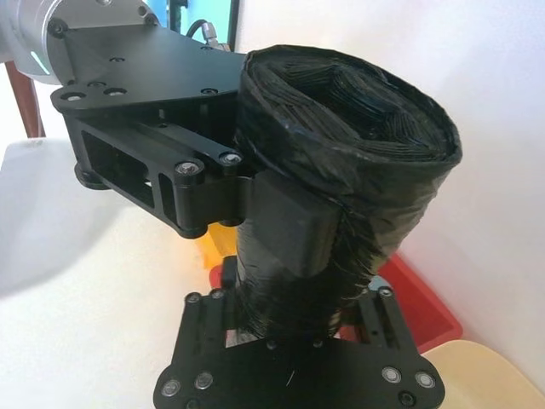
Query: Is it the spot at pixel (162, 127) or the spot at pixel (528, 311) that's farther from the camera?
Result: spot at pixel (528, 311)
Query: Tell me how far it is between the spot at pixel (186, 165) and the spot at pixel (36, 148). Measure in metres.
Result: 0.657
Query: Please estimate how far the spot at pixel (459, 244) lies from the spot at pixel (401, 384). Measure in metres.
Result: 0.330
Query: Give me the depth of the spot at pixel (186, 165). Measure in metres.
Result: 0.090
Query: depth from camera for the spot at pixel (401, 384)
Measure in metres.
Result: 0.100
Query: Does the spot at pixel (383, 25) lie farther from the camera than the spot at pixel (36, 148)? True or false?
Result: False.
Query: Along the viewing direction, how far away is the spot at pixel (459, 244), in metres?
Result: 0.380
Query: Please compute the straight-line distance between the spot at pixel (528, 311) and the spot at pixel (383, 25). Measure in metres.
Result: 0.364
